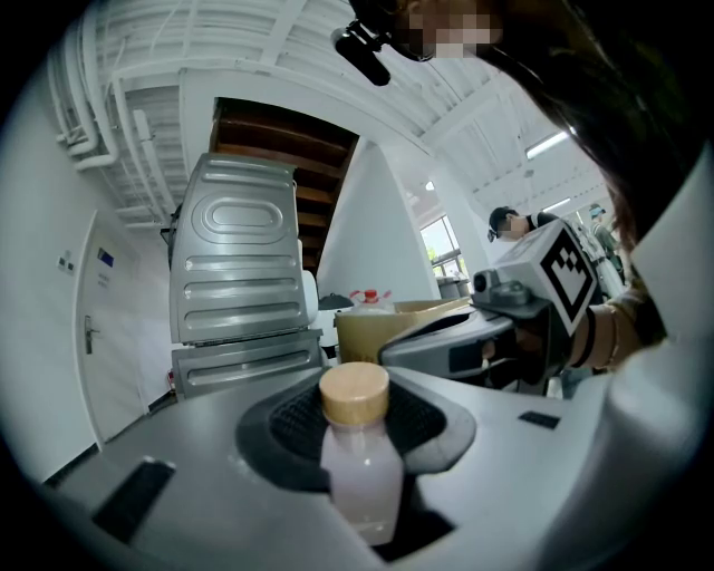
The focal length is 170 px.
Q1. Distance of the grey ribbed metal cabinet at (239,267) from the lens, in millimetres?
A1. Close to 498 mm.

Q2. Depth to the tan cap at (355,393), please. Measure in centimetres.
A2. Close to 6.9 cm.

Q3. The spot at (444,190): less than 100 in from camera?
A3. yes

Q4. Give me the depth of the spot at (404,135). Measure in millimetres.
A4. 1204 mm or so.

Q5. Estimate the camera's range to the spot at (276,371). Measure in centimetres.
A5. The depth is 48.4 cm.

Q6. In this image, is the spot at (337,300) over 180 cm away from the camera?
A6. no

